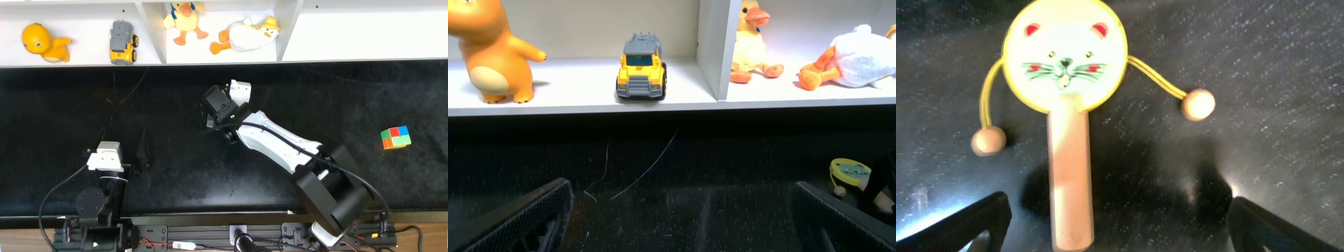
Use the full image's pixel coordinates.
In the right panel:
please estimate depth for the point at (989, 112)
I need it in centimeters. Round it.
10 cm.

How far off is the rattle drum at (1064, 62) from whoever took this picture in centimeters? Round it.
8 cm.

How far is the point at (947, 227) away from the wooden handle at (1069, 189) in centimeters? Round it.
4 cm.

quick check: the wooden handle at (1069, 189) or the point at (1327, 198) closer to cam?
The wooden handle at (1069, 189).

